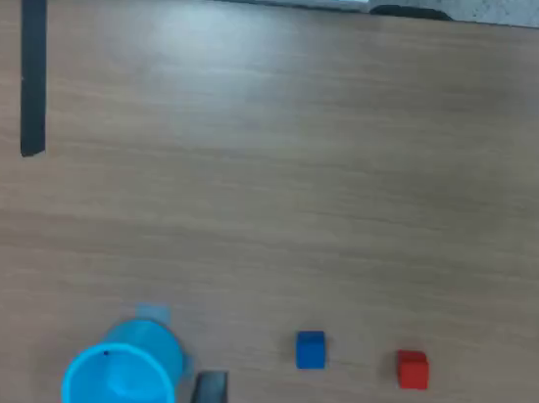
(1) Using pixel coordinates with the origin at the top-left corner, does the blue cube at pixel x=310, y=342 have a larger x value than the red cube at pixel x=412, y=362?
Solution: no
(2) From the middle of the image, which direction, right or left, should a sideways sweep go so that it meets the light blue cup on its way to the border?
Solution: left
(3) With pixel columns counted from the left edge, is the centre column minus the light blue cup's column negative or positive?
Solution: positive
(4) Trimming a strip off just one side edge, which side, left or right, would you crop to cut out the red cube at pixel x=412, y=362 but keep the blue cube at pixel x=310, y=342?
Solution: right
